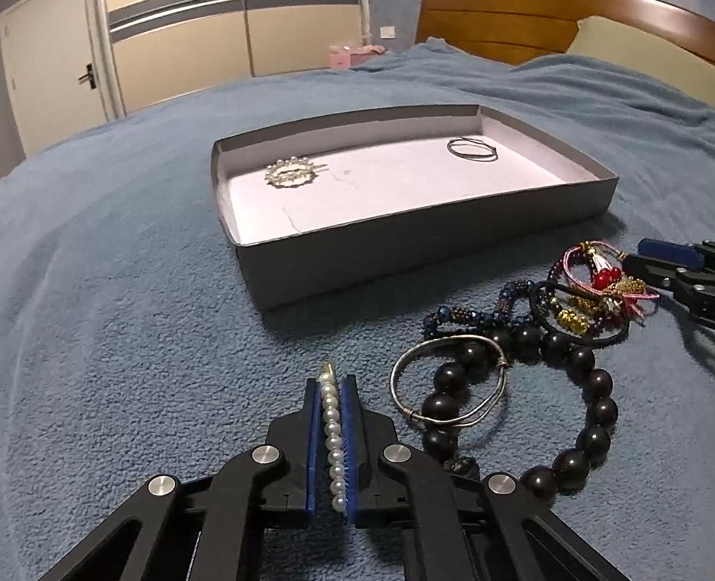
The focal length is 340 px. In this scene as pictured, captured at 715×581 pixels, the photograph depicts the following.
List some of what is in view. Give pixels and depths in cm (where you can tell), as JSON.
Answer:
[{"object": "blue blanket", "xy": [86, 328], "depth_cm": 13.5}, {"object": "white door", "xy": [54, 59]}, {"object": "thin silver bangle", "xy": [448, 383]}, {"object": "dark blue beaded bracelet", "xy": [470, 317]}, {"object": "grey tray", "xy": [421, 251], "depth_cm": 16.6}, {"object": "pillow", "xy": [662, 65]}]

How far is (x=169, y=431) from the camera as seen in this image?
10.4 centimetres

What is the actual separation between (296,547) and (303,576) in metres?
0.01

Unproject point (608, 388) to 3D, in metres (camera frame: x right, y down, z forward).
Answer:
(0.106, 0.039, 0.108)

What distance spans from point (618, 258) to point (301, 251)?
219 millimetres

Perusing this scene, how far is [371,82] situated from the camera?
2.736 feet

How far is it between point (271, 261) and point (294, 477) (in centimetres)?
8.8

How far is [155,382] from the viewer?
119mm

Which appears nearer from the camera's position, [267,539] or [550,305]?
[267,539]

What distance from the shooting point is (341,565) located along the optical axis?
0.245 ft

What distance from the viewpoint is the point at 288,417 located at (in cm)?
9.3

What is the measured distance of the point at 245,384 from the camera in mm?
123

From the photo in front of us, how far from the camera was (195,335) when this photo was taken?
14.0cm

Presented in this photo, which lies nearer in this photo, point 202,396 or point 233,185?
point 202,396

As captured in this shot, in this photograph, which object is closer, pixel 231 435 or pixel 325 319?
pixel 231 435

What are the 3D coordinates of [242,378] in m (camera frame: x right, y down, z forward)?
(-0.046, 0.035, 0.126)

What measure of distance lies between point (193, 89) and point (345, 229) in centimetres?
232.5

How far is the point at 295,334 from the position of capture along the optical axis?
0.14 metres
